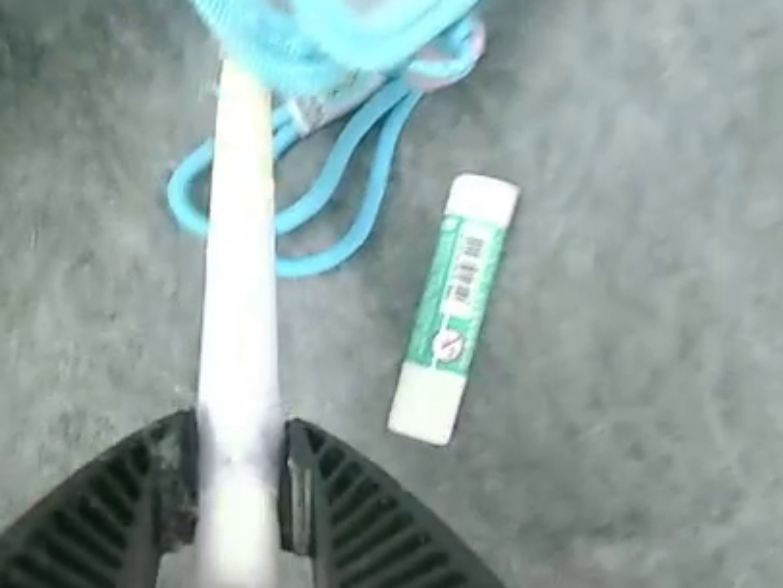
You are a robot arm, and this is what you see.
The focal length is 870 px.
Tell me which of the glue stick and the white pen is more distant from the lens. -> the glue stick
Ignore everything else; how wide is the glue stick in centimeters? -> about 2.0cm
length the glue stick please
(in centimeters) -> about 8.3cm
Could you work out the distance between the glue stick located at (450,309) and the white pen located at (240,309) in centimeters? -> about 12.5cm
